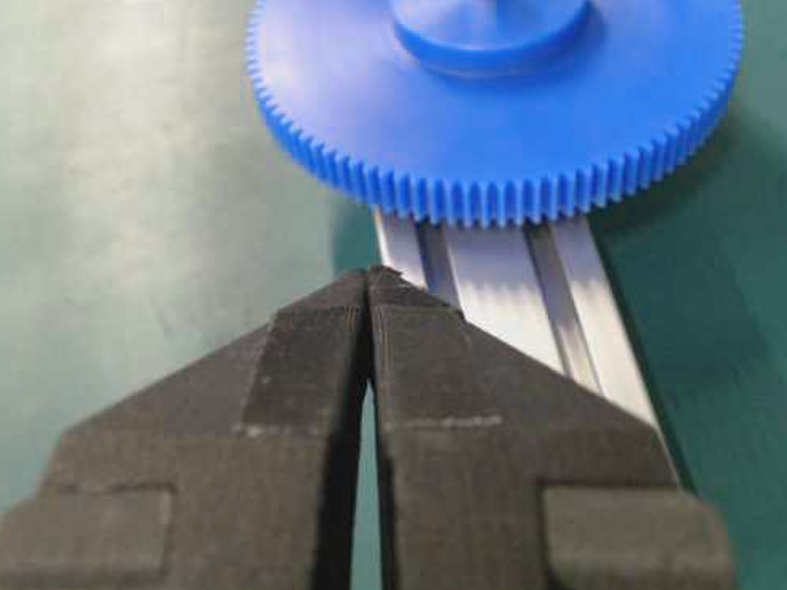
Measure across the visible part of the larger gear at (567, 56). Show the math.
True size ~ 14.7 cm
Edges: (249, 56), (739, 56)
Size in pixels = 739 - 249 = 490 px
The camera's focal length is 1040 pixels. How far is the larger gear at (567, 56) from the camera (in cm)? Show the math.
Depth = focal length * true size / size in pixels = 1040 * 14.7 / 490 = 31.2 cm
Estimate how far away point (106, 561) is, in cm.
7.8
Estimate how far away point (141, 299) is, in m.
0.334
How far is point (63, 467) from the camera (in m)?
0.087
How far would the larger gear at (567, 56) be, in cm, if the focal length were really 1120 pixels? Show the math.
Depth = focal length * true size / size in pixels = 1120 * 14.7 / 490 = 33.6 cm
